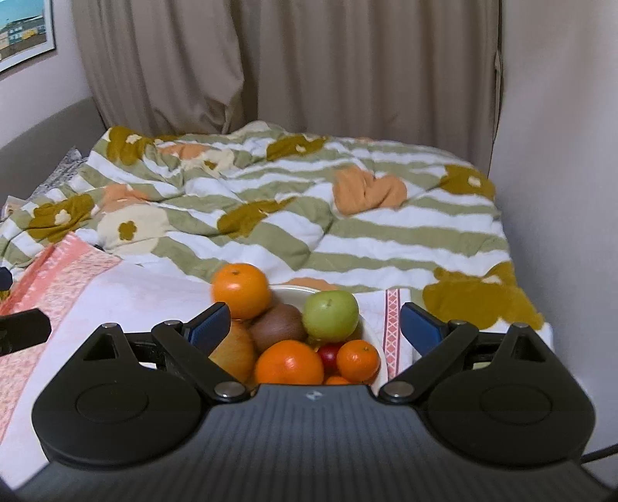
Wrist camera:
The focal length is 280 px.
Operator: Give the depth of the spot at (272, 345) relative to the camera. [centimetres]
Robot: 25
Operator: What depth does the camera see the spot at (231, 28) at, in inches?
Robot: 37
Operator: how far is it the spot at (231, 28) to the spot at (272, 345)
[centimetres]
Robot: 124
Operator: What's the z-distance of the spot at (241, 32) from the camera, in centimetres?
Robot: 102
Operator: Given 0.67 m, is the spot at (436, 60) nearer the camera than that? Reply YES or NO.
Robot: NO
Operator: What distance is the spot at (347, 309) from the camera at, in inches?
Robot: 10
